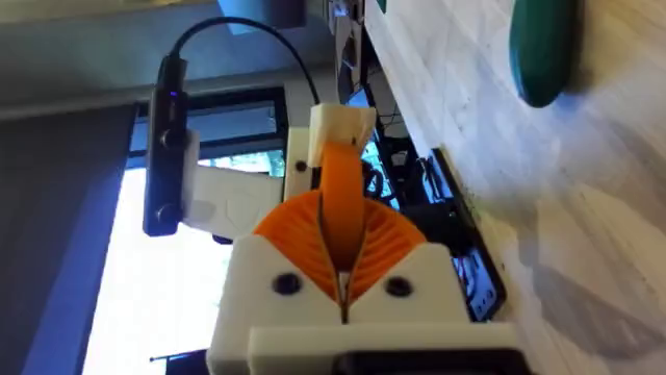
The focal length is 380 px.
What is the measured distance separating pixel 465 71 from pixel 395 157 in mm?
436

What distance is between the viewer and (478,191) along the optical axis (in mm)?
391

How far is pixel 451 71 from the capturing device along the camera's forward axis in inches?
16.39

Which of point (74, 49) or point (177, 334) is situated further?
point (74, 49)

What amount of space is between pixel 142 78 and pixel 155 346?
2055mm

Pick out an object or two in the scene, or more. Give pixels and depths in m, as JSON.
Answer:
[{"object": "dark green oblong vegetable", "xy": [542, 47], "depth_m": 0.229}]

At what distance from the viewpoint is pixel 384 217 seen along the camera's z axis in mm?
177

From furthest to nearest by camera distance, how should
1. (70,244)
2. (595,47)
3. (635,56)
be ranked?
1. (70,244)
2. (595,47)
3. (635,56)

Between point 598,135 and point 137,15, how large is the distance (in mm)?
3053

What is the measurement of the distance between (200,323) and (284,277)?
2.560m

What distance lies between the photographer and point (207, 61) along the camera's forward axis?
3.134m

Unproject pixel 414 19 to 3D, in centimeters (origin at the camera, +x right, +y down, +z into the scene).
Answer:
(10.4, -22.0, 51.4)

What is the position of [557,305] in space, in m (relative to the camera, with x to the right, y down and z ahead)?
(0.164, 0.092, 0.283)

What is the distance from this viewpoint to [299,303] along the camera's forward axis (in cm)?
13.5

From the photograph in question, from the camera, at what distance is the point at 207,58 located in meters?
3.102

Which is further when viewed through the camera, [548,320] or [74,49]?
[74,49]

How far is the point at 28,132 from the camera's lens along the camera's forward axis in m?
2.983

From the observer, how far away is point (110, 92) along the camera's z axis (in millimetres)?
3146
